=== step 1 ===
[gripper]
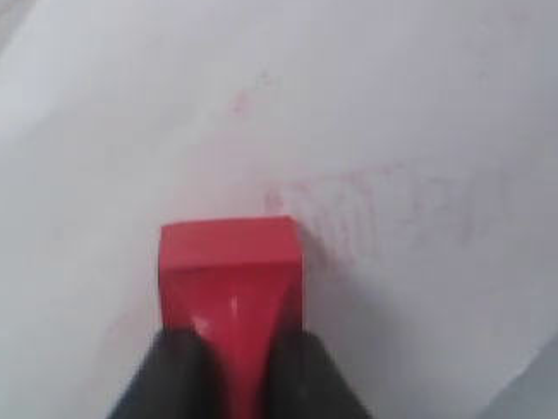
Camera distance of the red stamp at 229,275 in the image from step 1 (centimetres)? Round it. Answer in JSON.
{"value_cm": 11}
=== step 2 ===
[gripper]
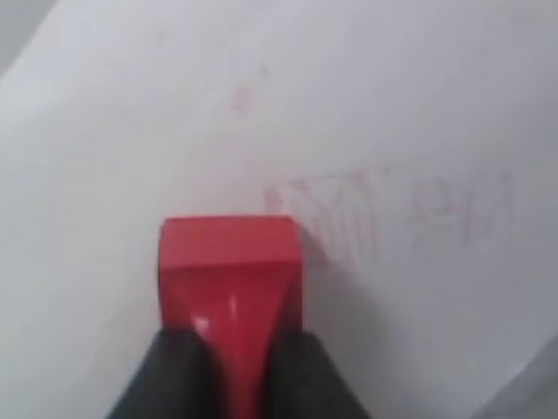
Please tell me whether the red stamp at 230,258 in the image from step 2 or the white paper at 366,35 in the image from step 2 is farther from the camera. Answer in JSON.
{"value": "white paper"}
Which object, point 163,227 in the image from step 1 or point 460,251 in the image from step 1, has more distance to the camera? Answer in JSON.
{"value": "point 460,251 in the image from step 1"}
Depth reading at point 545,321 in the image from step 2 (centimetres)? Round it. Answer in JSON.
{"value_cm": 17}
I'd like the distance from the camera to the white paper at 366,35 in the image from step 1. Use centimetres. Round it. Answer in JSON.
{"value_cm": 13}
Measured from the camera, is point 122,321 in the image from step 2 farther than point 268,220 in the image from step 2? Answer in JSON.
{"value": true}
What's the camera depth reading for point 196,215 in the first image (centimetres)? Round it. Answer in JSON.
{"value_cm": 14}
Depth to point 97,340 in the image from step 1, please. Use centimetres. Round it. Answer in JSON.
{"value_cm": 15}
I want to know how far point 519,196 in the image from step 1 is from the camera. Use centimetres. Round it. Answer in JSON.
{"value_cm": 15}
